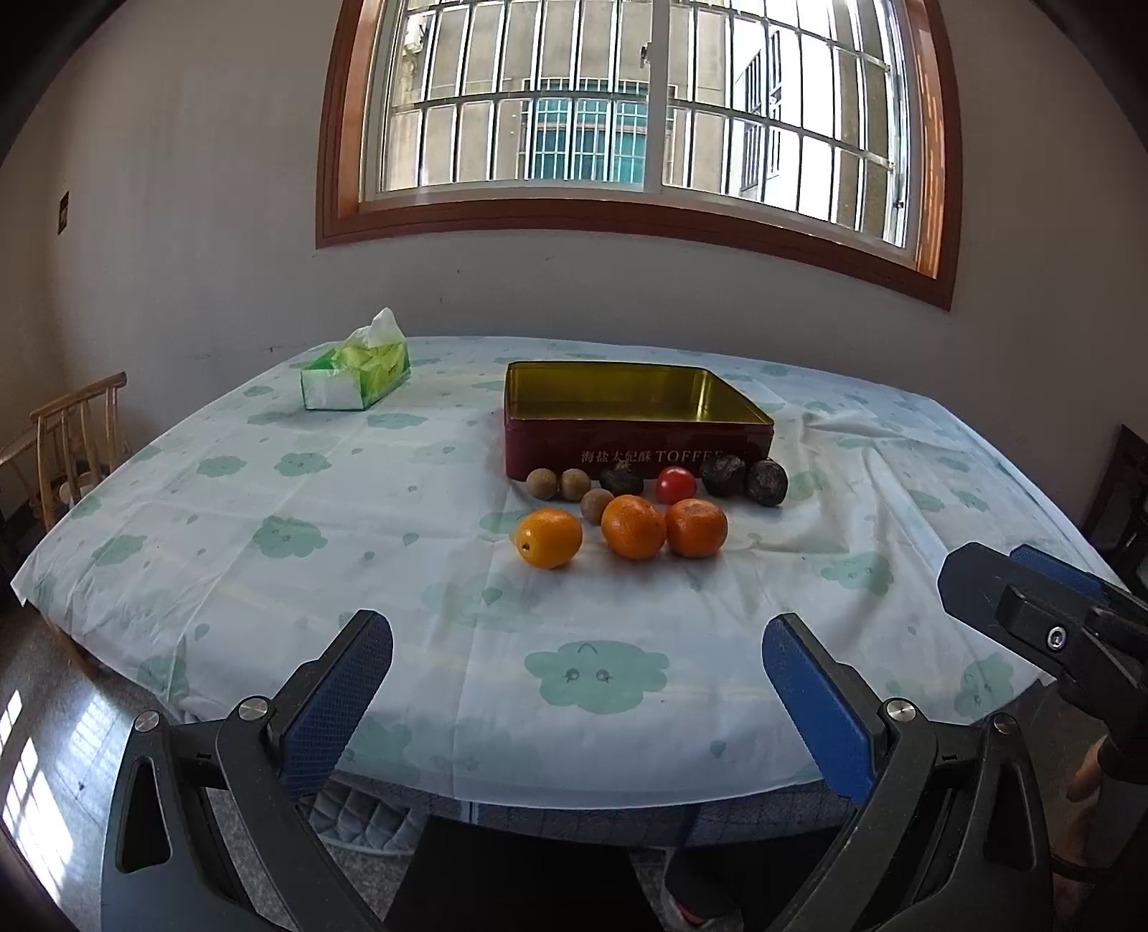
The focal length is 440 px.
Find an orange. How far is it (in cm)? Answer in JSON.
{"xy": [631, 522], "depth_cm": 26.4}
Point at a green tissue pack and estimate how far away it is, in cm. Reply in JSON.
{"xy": [368, 363], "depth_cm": 47.2}
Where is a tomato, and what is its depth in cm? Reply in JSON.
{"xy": [675, 483], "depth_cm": 32.2}
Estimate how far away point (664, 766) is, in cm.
16.1
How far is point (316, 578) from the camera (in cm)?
23.7
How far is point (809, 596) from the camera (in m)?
0.25
